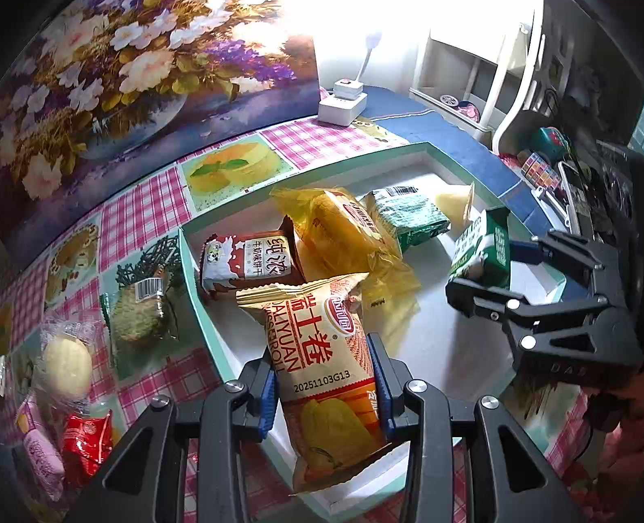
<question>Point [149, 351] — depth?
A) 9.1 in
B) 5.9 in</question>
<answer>B)</answer>
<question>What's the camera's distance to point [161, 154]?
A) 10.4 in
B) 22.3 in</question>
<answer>A)</answer>
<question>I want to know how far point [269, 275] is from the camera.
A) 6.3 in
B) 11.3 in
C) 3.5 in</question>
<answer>A)</answer>
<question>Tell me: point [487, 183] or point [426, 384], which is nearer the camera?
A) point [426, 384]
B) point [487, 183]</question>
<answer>A)</answer>
